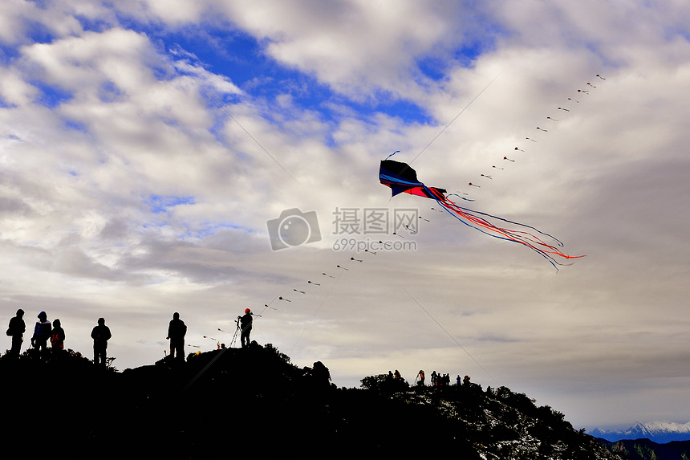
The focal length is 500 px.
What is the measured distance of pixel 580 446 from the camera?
32.7 meters

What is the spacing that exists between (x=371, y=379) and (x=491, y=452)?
45.2 ft

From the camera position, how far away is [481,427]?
30859 millimetres

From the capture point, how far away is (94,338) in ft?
64.9

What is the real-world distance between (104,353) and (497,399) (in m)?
28.4

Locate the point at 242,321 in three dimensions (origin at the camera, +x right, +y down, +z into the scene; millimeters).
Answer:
(-4892, 4374, 24062)

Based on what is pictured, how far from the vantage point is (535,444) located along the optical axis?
30.3 meters

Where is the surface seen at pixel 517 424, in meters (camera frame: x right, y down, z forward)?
(11.22, 12.66, 32.81)

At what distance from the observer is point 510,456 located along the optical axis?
90.6 feet

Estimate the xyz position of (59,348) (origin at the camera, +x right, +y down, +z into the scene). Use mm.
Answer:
(-11657, 4820, 20562)

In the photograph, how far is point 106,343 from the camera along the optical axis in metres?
20.0

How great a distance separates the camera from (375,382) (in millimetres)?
39156

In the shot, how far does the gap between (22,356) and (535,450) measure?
2689 cm

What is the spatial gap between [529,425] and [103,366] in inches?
1039

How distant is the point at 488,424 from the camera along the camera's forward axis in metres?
31.5

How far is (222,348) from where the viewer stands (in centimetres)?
2653
